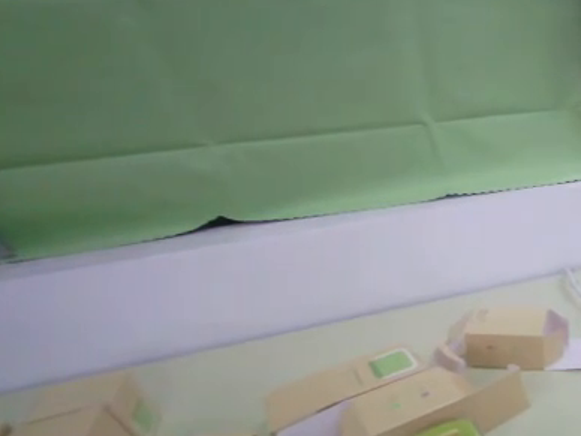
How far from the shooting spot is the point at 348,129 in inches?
24.30

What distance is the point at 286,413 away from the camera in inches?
15.34

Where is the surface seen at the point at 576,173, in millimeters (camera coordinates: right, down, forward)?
(366, -88, 593)

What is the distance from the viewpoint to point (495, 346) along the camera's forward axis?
383 millimetres

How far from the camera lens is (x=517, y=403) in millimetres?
330

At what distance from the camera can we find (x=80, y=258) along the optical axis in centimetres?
59.4

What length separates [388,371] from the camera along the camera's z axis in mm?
380

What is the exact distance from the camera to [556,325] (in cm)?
37.6

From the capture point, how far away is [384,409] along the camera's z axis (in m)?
0.332

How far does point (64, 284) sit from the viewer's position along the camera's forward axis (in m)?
0.591
